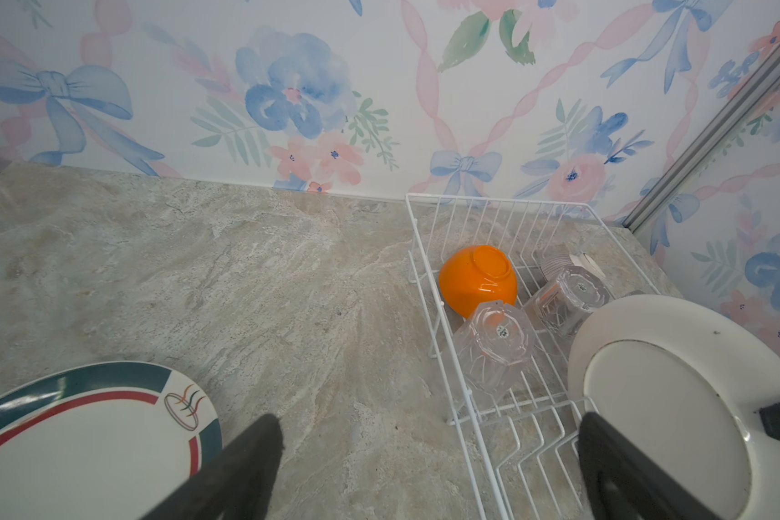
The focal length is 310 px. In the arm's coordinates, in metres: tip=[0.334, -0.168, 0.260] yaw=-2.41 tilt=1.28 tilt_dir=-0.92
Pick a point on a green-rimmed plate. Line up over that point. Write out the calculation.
Green-rimmed plate: at (110, 430)
Where the gripper would land: below the image
Gap right in the image ≈ -0.209 m
Gap up in the image ≈ 0.060 m
Image right, in the arm's axes = (cos(yaw), sin(yaw)) = (cos(-2.41), sin(-2.41)) = (-0.744, -0.668)
Image up, in the arm's axes = (-sin(yaw), cos(yaw)) = (0.668, -0.744)
Move = gap right * image right + gap up * image up = -0.209 * (-0.744, -0.668) + 0.060 * (0.668, -0.744) = (0.196, 0.095) m
New position = tip + move = (0.334, -0.168) + (0.196, 0.095) = (0.530, -0.073) m
Distance to move = sqrt(0.196^2 + 0.095^2) = 0.218 m
Lined up before moving (within 0.02 m)? 0.218 >= 0.02, so no
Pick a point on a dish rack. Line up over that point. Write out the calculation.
Dish rack: at (517, 435)
Where the gripper would land: below the image
Gap right in the image ≈ 0.176 m
Gap up in the image ≈ 0.087 m
Image right, in the arm's axes = (cos(yaw), sin(yaw)) = (cos(-2.41), sin(-2.41)) = (-0.744, -0.668)
Image up, in the arm's axes = (-sin(yaw), cos(yaw)) = (0.668, -0.744)
Move = gap right * image right + gap up * image up = 0.176 * (-0.744, -0.668) + 0.087 * (0.668, -0.744) = (-0.073, -0.182) m
New position = tip + move = (0.334, -0.168) + (-0.073, -0.182) = (0.261, -0.350) m
Distance to move = sqrt((-0.073)^2 + (-0.182)^2) = 0.196 m
Lined up before moving (within 0.02 m)? 0.196 >= 0.02, so no
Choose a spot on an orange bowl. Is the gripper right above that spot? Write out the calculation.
Orange bowl: at (478, 277)
Where the gripper would land: below the image
Gap right in the image ≈ 0.117 m
Gap up in the image ≈ 0.236 m
Image right, in the arm's axes = (cos(yaw), sin(yaw)) = (cos(-2.41), sin(-2.41)) = (-0.744, -0.668)
Image up, in the arm's axes = (-sin(yaw), cos(yaw)) = (0.668, -0.744)
Move = gap right * image right + gap up * image up = 0.117 * (-0.744, -0.668) + 0.236 * (0.668, -0.744) = (0.071, -0.254) m
New position = tip + move = (0.334, -0.168) + (0.071, -0.254) = (0.405, -0.422) m
Distance to move = sqrt(0.071^2 + (-0.254)^2) = 0.264 m
Lined up (within 0.02 m)? 0.264 >= 0.02, so no
